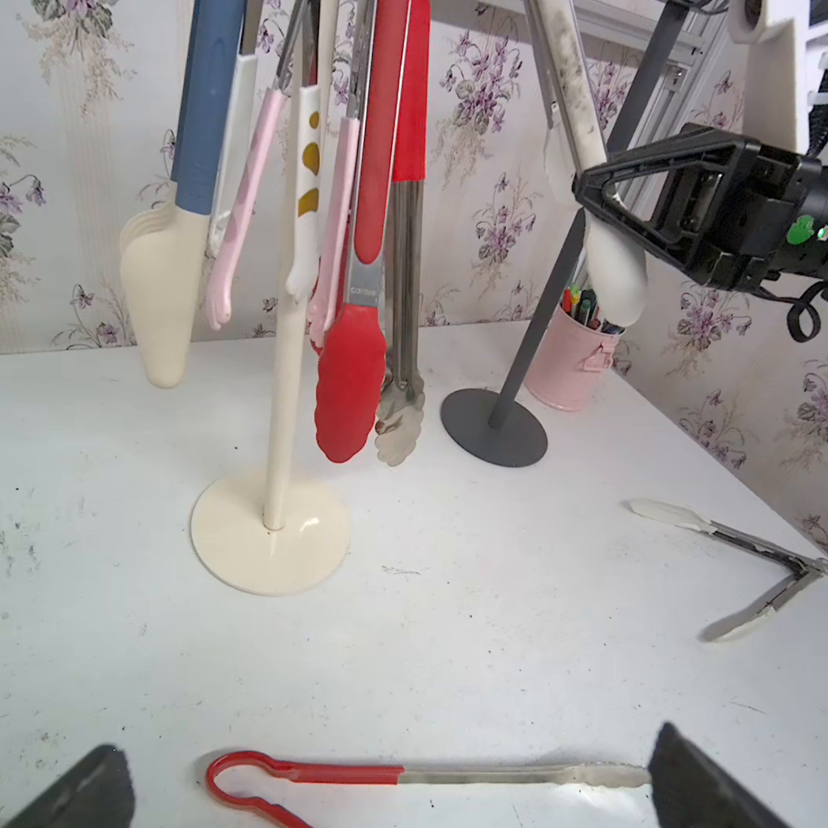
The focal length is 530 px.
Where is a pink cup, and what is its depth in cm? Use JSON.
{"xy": [573, 357], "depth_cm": 68.7}
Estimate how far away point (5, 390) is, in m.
0.51
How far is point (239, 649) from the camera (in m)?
0.39
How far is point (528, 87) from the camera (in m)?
0.70
